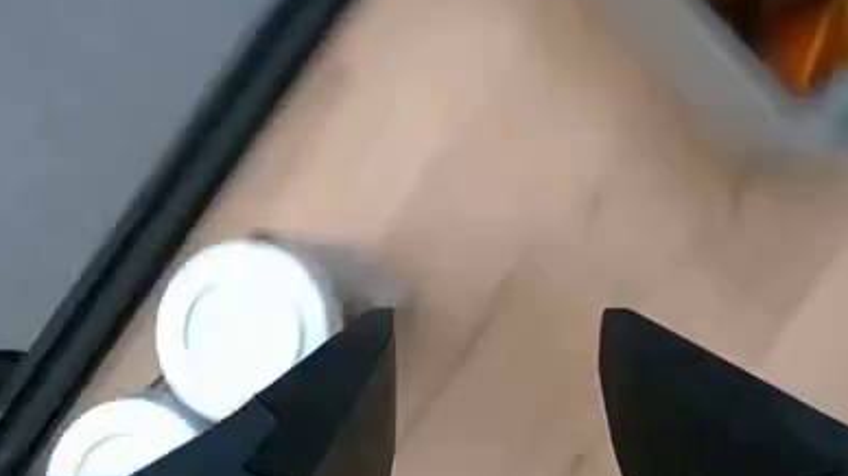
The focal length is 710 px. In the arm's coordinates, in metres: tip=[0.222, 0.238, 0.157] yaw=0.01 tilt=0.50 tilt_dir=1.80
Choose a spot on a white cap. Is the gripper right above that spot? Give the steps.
White cap: at (248, 304)
Where the gripper would land: (515, 336)
Offset right in the image ≈ -0.063 m
Offset up in the image ≈ 0.009 m
Image right, in the arm's axes = (cos(yaw), sin(yaw)) = (cos(0.01), sin(0.01)) = (1.000, 0.010)
Image up, in the arm's axes = (-sin(yaw), cos(yaw)) = (-0.010, 1.000)
Move = offset right * image right + offset up * image up = -0.063 * (1.000, 0.010) + 0.009 * (-0.010, 1.000) = (-0.063, 0.008) m
Goal = tip + move = (0.222, 0.238) + (-0.063, 0.008) = (0.159, 0.246) m
Length of the move = sqrt((-0.063)^2 + 0.008^2) = 0.064 m
Lined up (within 0.02 m)? 0.064 >= 0.02, so no
